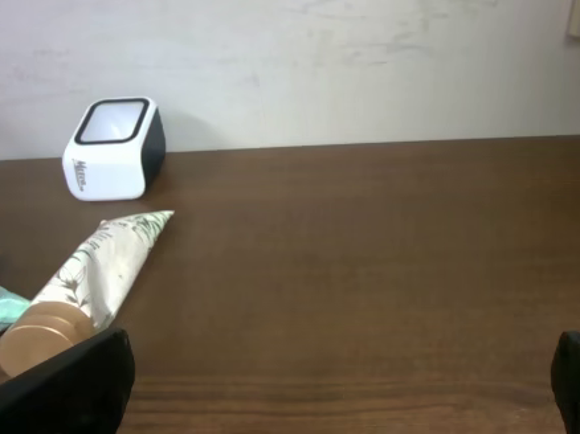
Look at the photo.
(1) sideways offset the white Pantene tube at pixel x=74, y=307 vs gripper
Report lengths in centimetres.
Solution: Roughly 18.6 centimetres left.
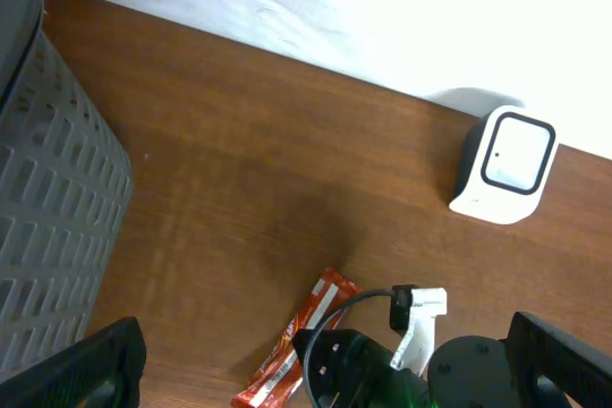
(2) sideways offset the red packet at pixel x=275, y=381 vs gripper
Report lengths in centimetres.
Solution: Roughly 5.9 centimetres left.
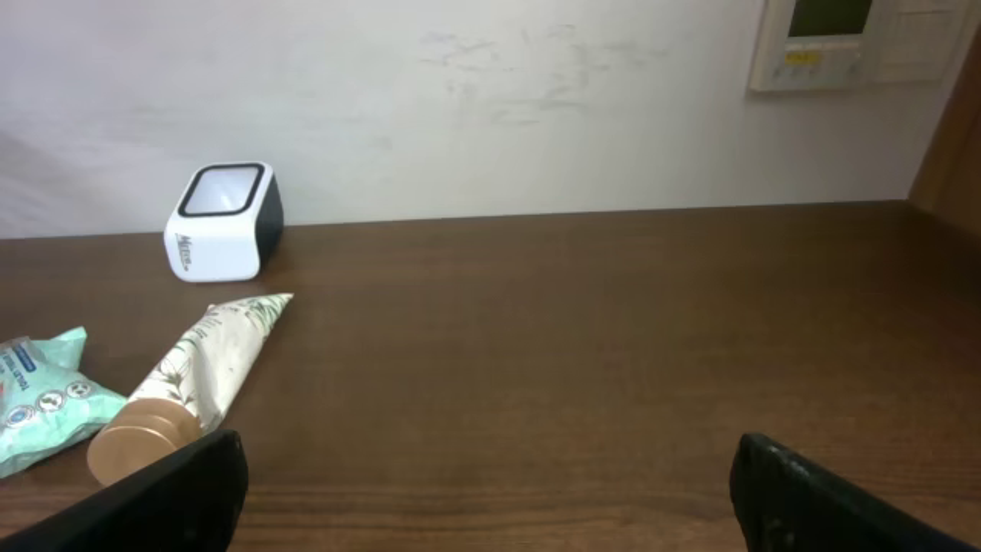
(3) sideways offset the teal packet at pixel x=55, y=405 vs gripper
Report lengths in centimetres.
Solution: Roughly 26.3 centimetres left.
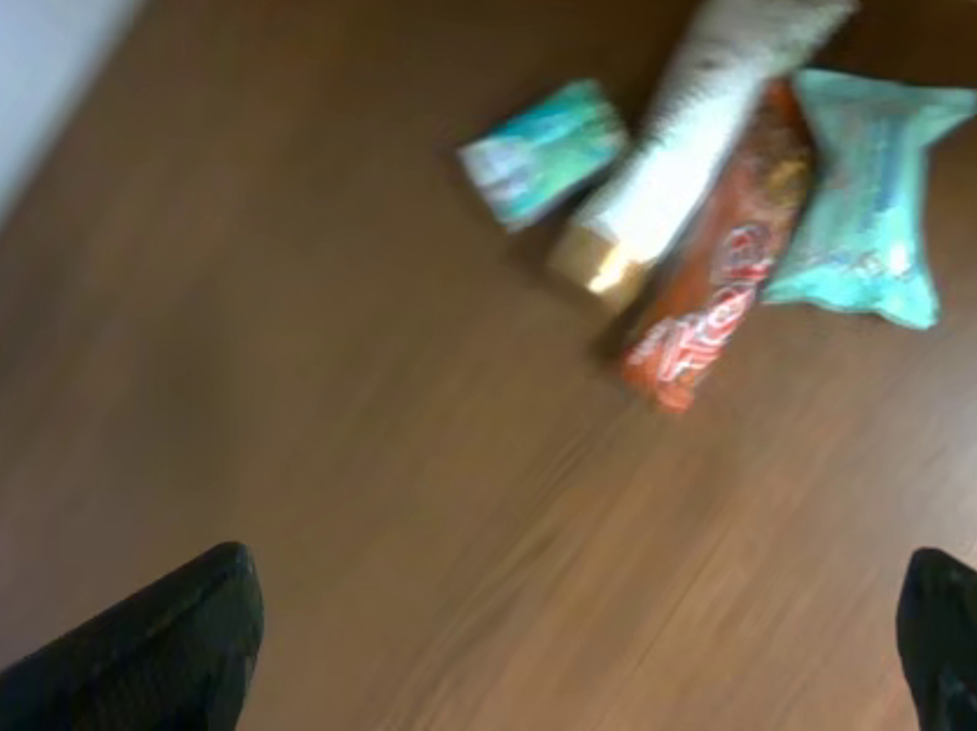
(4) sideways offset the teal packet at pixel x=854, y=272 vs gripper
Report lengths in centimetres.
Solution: Roughly 13.9 centimetres right.
